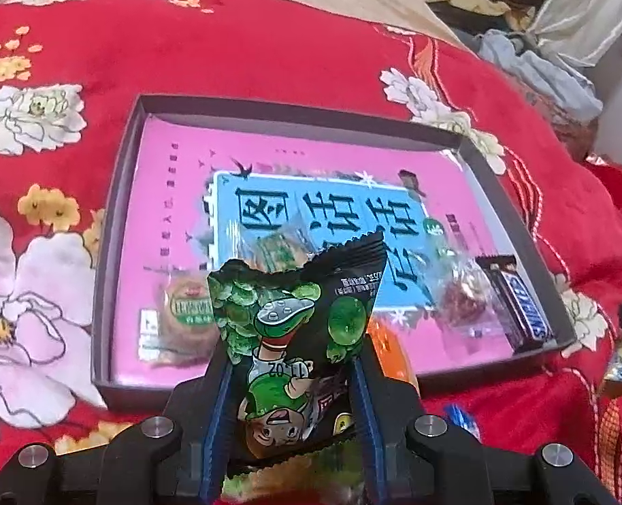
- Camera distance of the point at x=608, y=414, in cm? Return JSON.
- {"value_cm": 25.4}
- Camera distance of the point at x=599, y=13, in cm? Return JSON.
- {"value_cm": 115.1}
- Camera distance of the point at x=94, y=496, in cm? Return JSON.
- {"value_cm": 6.1}
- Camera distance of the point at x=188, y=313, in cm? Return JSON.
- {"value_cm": 19.7}
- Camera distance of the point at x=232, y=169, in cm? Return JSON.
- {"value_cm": 30.1}
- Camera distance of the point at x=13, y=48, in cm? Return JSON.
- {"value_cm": 32.0}
